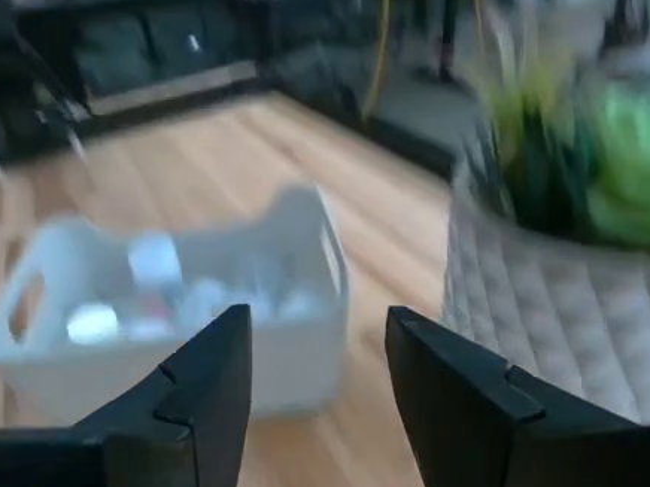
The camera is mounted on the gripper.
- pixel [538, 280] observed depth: 19.8 centimeters
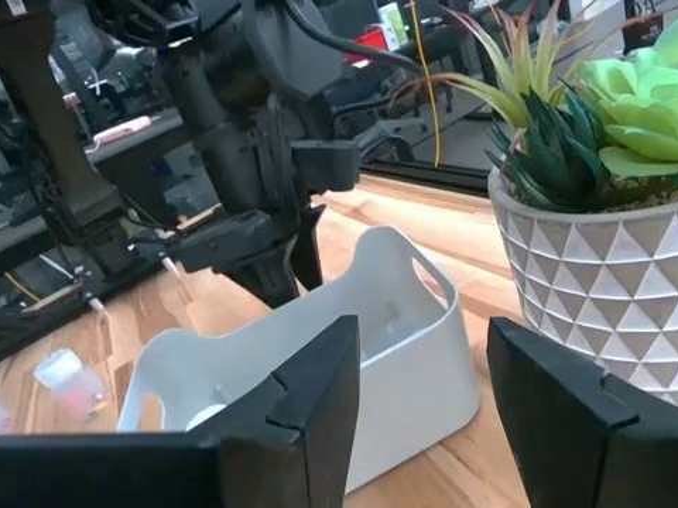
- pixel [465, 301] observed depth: 35.8 centimeters
